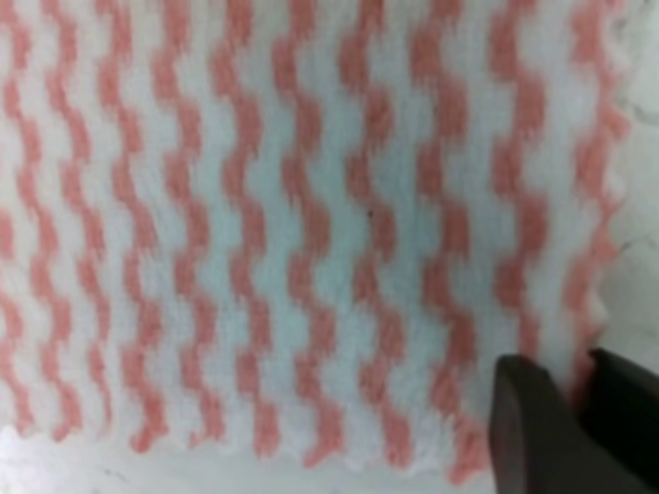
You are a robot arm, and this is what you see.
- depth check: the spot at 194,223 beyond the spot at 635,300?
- Yes.
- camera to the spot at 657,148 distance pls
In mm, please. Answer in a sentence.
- Looking through the camera, the spot at 657,148 is about 117 mm away.
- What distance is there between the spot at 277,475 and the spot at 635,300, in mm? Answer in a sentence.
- A straight line from the spot at 277,475 to the spot at 635,300 would be 91 mm long.
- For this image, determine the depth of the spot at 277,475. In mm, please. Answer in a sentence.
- Measured from the camera, the spot at 277,475 is 156 mm away.
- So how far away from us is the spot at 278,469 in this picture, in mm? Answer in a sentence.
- The spot at 278,469 lies at roughly 157 mm from the camera.
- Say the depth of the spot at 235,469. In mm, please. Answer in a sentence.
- The camera's distance to the spot at 235,469 comes out to 155 mm.
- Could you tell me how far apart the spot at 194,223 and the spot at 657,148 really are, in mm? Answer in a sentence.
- The distance of the spot at 194,223 from the spot at 657,148 is about 97 mm.
